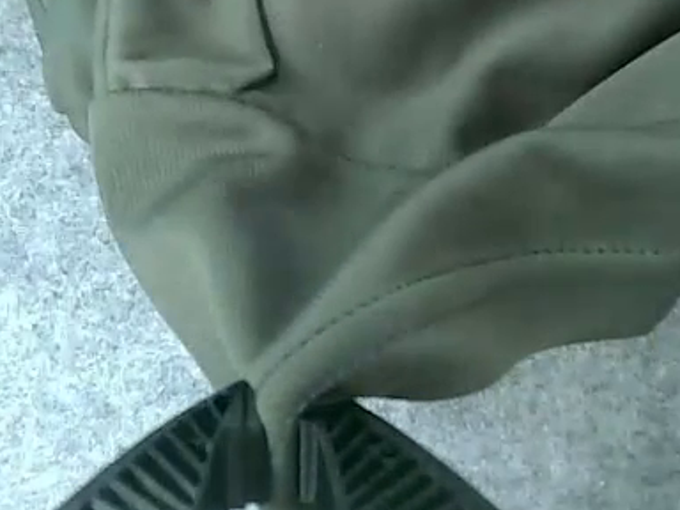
**What is the distance between the camera and the point at (x=55, y=71)? No need to be exact.**
Around 205 mm.

**the depth at the point at (x=468, y=441)? No need to be exact.**
Around 215 mm.

**Compare the depth of the point at (x=160, y=445) and the point at (x=169, y=411); which is closer to the camera?**
The point at (x=160, y=445).

